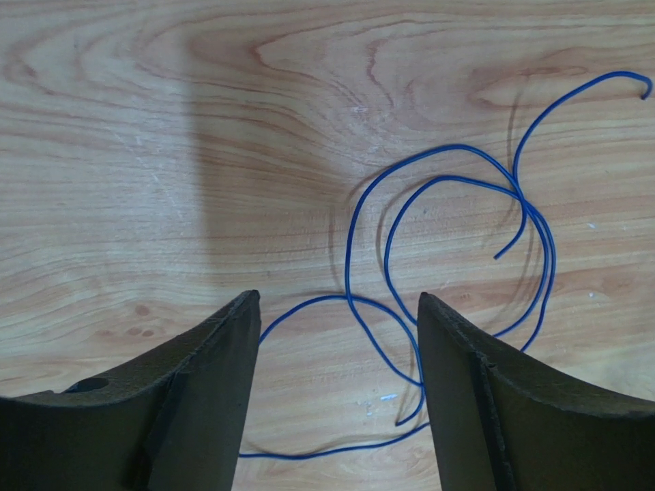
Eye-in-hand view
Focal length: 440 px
Question: In terms of depth, which comes first from the camera: pixel (529, 365) or pixel (26, 309)?
Answer: Pixel (529, 365).

Question: In terms of depth, which comes first from the camera: pixel (136, 53) or pixel (610, 399)?
Answer: Pixel (610, 399).

Question: In terms of depth, which comes first from the camera: pixel (413, 197) or pixel (409, 399)?
Answer: Pixel (413, 197).

Question: Could you estimate how far pixel (396, 54) is from the camera, in cm?
Answer: Roughly 15.7cm.

Question: Find the distance between pixel (409, 399) and pixel (413, 197). Report lengths in cm.
Answer: Roughly 11.0cm.

Question: How much distance lies between pixel (136, 53) and pixel (396, 54), point to point, in cm?
Answer: Roughly 8.8cm.

Question: Next, the distance between pixel (529, 365) and pixel (26, 309). Report lengths in cm.
Answer: Roughly 17.9cm.

